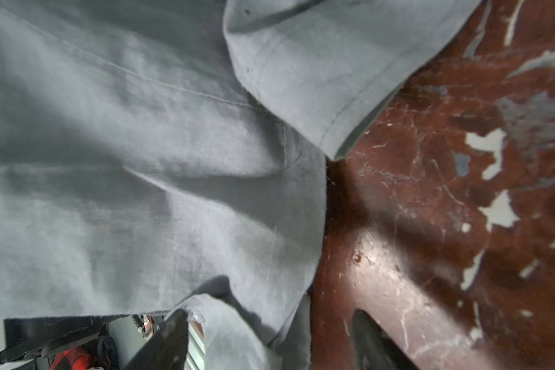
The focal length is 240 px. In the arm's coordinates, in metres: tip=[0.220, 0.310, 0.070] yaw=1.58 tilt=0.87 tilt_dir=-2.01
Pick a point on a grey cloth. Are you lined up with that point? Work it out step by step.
Grey cloth: pixel (128, 190)
Spot straight below the gripper: (340, 269)
Gap right in the picture: about -0.084 m
Gap up in the picture: about 0.043 m
Picture right, in the arm's axes = (cos(yaw), sin(yaw)) = (cos(1.58), sin(1.58)) = (-0.009, 1.000)
Picture up, in the arm's axes = (-sin(yaw), cos(yaw)) = (-1.000, -0.009)
Move = gap right * picture right + gap up * picture up = -0.084 * (-0.009, 1.000) + 0.043 * (-1.000, -0.009) = (-0.042, -0.084) m
New position = tip + move = (0.220, 0.310) + (-0.042, -0.084) = (0.178, 0.226) m
Distance to move = sqrt((-0.042)^2 + (-0.084)^2) = 0.094 m
Lined up (within 0.02 m)? 0.094 >= 0.02, so no
